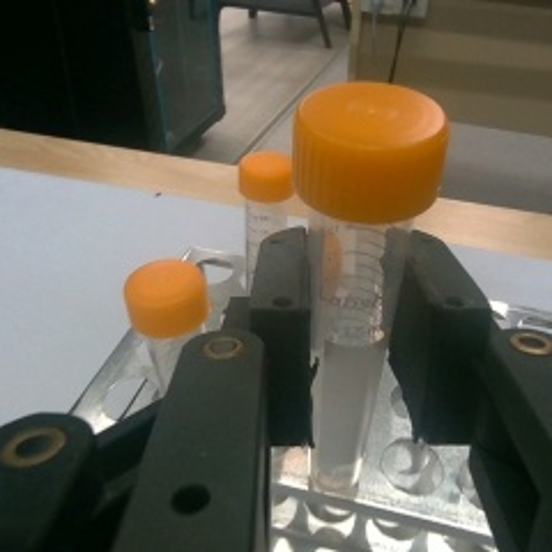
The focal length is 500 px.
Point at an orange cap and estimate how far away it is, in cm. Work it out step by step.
Position in the image: (164, 290)
Edge pixels: (125, 299), (208, 299)
Size in pixels = 208 − 125 = 83 px
True size ≈ 2.0 cm
Depth = focal length × true size ÷ size in pixels = 500 × 2.0 ÷ 83 = 12.0 cm
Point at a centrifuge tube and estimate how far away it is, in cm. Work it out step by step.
Position in the image: (263, 166)
Edge pixels: (247, 220), (286, 220)
Size in pixels = 286 − 247 = 39 px
True size ≈ 1.5 cm
Depth = focal length × true size ÷ size in pixels = 500 × 1.5 ÷ 39 = 19.2 cm
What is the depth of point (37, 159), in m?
0.488
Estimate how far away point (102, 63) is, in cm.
134.7
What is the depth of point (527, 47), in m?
1.249
